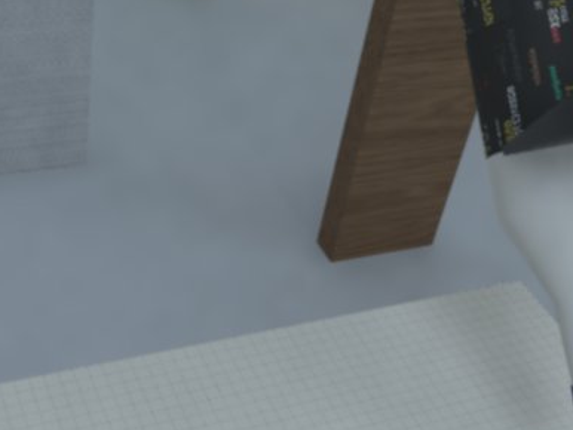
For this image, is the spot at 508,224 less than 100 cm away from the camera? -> yes
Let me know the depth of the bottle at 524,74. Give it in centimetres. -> Approximately 55.8 cm.
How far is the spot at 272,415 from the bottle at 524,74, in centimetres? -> Close to 25.5 cm.
